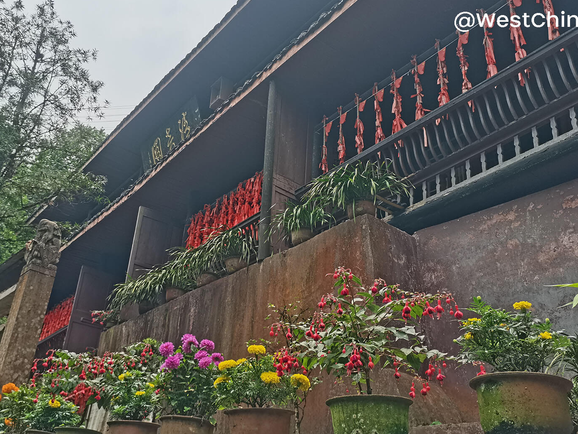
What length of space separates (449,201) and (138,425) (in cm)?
350

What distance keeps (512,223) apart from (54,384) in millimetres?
4784

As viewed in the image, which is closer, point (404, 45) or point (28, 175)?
point (404, 45)

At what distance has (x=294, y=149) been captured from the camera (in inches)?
273

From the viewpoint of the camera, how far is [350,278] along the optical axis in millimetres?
3404

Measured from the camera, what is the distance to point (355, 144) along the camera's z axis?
290 inches

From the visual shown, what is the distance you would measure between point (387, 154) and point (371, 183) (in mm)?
917

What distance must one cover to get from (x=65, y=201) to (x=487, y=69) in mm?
10920

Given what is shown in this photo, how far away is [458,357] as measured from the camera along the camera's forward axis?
3.12 m

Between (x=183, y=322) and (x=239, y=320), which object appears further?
(x=183, y=322)

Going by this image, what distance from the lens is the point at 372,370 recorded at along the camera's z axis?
3824 mm

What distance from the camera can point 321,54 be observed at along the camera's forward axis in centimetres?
626

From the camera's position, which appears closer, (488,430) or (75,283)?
(488,430)

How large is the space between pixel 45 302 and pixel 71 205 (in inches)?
300

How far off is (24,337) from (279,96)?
448 centimetres

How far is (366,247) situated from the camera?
4.52 m

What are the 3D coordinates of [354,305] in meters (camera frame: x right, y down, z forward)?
(0.40, 0.55, 3.22)

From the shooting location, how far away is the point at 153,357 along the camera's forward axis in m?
5.45

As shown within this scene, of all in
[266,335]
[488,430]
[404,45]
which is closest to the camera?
[488,430]

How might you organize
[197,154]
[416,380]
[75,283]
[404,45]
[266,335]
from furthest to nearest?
[75,283] > [197,154] > [404,45] > [266,335] > [416,380]

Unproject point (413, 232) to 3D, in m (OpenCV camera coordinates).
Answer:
(1.33, 0.17, 5.65)

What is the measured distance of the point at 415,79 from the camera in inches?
232

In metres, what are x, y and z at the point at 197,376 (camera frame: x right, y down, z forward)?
(-0.77, 1.34, 4.27)
